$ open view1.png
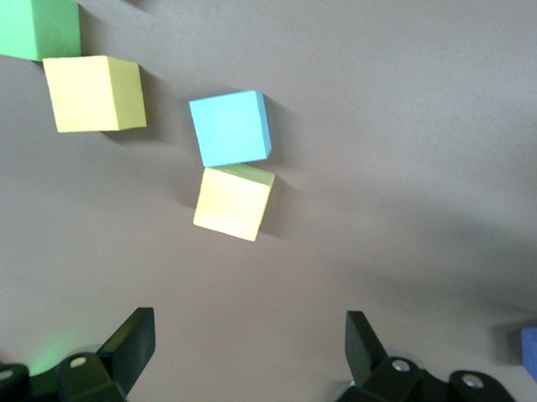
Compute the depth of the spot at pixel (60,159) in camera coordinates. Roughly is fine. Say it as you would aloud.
Three hundred seventy-two millimetres.

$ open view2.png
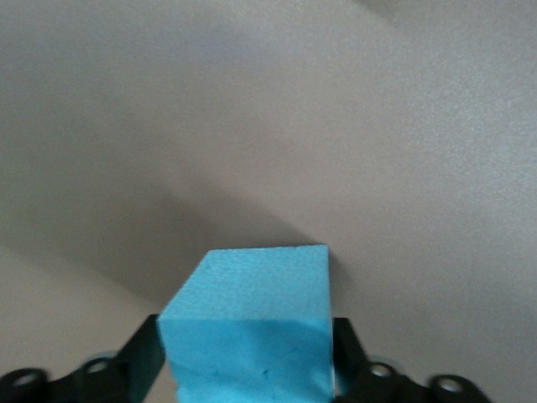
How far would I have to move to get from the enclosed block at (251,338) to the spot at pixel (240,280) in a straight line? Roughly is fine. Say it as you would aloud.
Twenty-eight millimetres.

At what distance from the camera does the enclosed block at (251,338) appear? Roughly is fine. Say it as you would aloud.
One hundred thirteen millimetres.

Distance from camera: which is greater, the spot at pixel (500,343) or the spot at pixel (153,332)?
The spot at pixel (500,343).

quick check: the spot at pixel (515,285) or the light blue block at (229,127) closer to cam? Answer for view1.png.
The light blue block at (229,127).

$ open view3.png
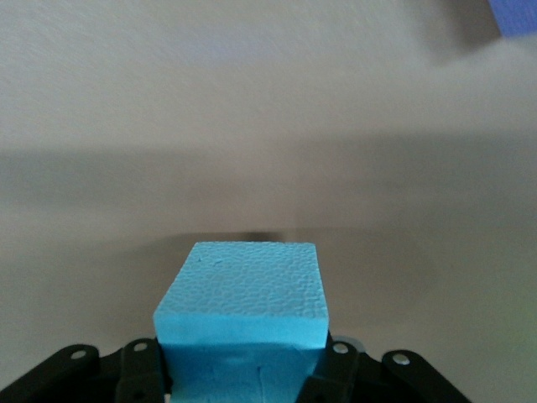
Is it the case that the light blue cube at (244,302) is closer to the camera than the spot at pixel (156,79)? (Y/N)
Y.

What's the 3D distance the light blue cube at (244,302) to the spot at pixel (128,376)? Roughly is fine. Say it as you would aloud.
Forty millimetres.

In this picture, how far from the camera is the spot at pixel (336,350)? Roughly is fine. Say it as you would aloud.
One hundred fourteen millimetres.

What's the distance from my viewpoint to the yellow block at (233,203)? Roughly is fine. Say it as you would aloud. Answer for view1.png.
Three hundred nine millimetres.

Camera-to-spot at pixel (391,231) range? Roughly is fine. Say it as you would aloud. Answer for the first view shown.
Three hundred sixty-four millimetres.

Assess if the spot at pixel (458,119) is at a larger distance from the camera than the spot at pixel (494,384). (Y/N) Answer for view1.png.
Y.

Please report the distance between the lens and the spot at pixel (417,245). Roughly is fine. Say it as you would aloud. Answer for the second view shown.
One hundred fifty-four millimetres.

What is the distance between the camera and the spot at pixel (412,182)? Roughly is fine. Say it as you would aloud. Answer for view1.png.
Three hundred forty-five millimetres.

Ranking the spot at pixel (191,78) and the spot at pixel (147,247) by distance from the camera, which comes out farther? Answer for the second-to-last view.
The spot at pixel (147,247).

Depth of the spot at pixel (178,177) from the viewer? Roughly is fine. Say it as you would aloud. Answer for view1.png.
Three hundred sixty-six millimetres.

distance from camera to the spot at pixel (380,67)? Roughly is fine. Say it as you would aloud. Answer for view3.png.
One hundred sixty-five millimetres.

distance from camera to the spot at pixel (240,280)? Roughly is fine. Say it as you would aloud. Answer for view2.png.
One hundred thirty-six millimetres.

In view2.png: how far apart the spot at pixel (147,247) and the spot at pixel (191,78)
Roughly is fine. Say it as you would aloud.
Eighty-six millimetres.

